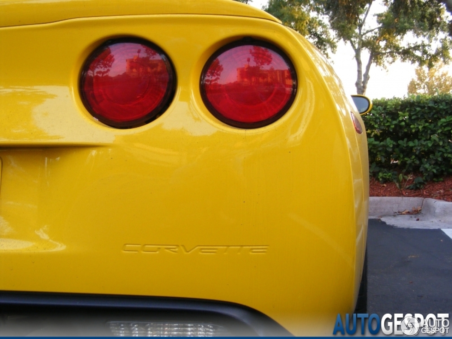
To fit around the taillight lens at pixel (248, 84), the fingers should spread 0.157 m.
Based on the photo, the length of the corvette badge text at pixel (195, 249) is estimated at 0.232 m.
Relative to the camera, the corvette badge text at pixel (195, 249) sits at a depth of 1.067 m.
